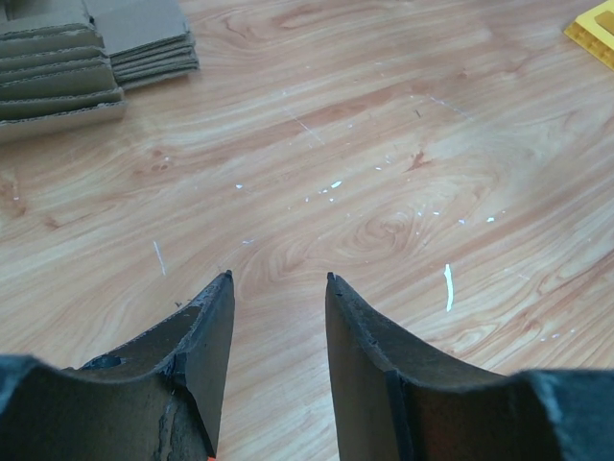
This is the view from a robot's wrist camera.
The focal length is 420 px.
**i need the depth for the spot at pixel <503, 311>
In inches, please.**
11.8

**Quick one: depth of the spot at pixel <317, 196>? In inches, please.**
11.5

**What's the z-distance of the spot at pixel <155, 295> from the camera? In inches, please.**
9.4

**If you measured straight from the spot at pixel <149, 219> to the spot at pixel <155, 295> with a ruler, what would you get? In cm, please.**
4.8

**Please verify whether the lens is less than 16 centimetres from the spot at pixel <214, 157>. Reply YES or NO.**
NO

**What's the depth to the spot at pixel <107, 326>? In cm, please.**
22.6

